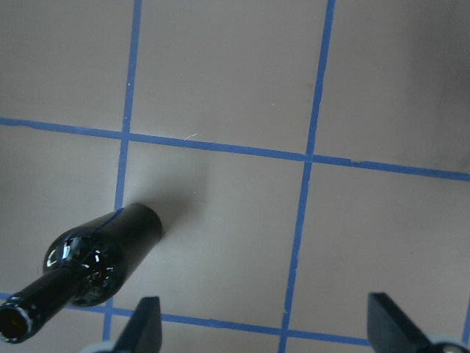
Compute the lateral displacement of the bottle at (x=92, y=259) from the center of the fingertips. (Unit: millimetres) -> 135 left
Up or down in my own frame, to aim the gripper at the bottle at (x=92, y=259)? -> down
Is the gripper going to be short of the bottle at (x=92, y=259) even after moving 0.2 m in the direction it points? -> no
